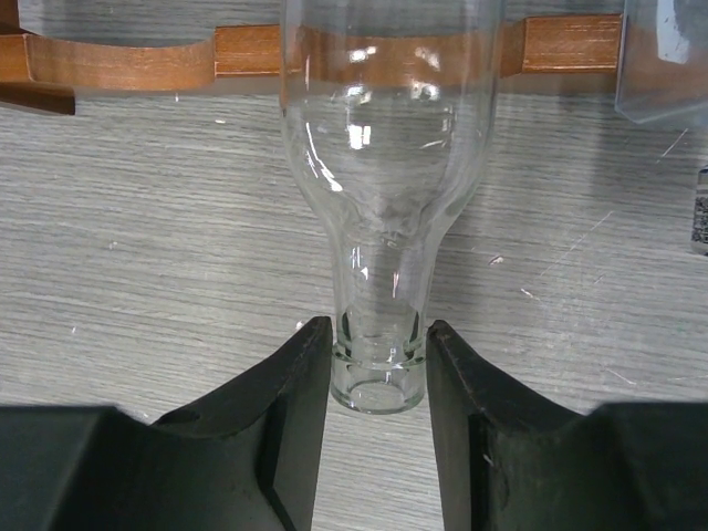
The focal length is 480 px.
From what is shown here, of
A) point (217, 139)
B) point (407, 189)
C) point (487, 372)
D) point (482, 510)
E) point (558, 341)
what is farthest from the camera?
point (217, 139)

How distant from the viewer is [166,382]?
0.744ft

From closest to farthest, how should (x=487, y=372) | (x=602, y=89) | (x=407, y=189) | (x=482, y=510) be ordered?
(x=482, y=510), (x=487, y=372), (x=407, y=189), (x=602, y=89)

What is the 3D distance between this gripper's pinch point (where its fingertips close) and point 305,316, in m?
0.063

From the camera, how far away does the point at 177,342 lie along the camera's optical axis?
22.2 cm

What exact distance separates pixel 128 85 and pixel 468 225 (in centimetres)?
13.8

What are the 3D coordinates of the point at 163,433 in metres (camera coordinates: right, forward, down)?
(-0.016, 0.042, 0.015)

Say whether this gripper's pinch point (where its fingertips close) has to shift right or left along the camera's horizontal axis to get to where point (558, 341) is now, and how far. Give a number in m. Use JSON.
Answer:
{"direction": "right", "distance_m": 0.073}

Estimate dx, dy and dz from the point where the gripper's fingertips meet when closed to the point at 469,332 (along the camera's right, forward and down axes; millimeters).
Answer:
(39, 40, 7)

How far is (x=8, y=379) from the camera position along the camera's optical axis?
0.249 metres

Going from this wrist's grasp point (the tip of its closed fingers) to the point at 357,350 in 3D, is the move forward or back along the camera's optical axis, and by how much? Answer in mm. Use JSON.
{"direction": "back", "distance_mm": 18}

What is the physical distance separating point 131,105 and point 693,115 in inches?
8.15

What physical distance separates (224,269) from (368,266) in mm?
104

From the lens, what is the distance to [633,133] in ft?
0.542

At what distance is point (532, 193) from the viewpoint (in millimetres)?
176

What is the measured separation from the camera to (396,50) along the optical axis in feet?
0.386

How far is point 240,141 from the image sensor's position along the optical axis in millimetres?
202

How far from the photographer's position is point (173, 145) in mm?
209

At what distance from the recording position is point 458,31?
0.117 meters

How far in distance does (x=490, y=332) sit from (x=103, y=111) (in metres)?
0.190

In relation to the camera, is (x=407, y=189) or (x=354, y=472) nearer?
(x=407, y=189)

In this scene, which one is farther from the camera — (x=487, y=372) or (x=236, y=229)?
(x=236, y=229)

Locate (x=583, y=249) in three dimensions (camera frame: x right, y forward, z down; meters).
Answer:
(0.087, 0.174, -0.006)

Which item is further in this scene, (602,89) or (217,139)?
(217,139)

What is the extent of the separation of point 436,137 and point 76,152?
17.6cm

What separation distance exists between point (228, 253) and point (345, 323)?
3.79 inches

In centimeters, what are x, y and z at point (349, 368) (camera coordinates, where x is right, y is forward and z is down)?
(-0.1, 13.2, 2.9)
